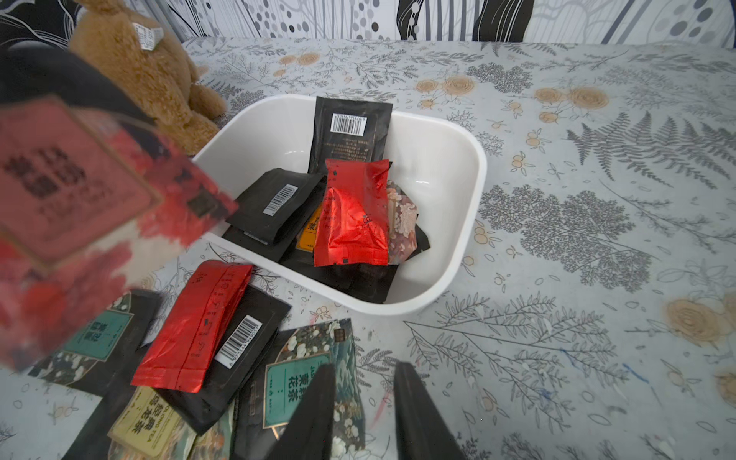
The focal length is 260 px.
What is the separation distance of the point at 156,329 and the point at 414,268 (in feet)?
0.76

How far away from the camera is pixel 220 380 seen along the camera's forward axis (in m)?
0.18

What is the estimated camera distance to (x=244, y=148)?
0.893 feet

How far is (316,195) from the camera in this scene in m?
0.24

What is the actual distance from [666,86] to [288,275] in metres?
0.45

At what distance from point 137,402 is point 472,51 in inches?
20.65

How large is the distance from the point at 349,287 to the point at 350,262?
1.8 cm

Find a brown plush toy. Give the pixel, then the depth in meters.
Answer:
[138,67], 0.264 meters

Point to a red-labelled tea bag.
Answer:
(59,187)

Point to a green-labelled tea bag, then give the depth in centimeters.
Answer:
(293, 385), 18.4 centimeters

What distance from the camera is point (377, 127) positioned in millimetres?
232

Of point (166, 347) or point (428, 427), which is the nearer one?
point (428, 427)

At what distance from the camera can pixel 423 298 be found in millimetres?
142

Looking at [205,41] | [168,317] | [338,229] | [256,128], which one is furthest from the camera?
[205,41]

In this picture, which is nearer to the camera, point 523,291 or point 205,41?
point 523,291

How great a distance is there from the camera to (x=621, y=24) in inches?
13.16

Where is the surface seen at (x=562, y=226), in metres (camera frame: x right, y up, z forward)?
(0.171, 0.003, 0.223)

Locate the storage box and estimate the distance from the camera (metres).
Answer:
(476, 191), 0.174 metres

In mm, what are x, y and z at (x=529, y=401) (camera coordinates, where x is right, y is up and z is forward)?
(106, -103, 165)

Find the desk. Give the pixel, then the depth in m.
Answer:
(598,159), 0.252 m

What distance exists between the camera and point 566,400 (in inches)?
6.44

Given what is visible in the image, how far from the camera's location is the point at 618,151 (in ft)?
0.83
